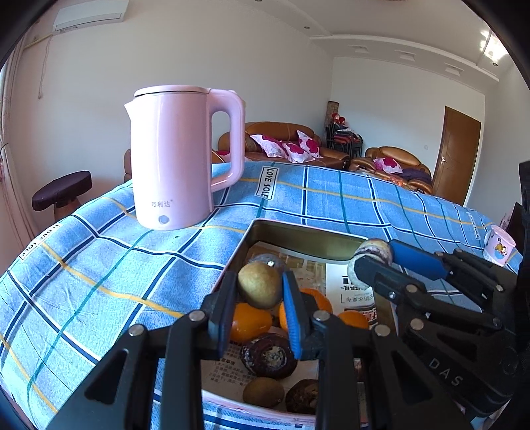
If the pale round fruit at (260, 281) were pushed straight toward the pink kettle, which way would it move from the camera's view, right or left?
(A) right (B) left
(B)
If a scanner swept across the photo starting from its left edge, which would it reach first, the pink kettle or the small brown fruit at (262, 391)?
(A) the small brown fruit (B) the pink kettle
(B)
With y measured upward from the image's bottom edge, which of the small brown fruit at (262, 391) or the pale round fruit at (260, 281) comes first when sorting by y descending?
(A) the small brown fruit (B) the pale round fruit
(B)
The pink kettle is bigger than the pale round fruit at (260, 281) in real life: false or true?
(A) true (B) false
(A)
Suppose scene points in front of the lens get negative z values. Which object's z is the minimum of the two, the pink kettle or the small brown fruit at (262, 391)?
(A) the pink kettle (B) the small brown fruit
(A)
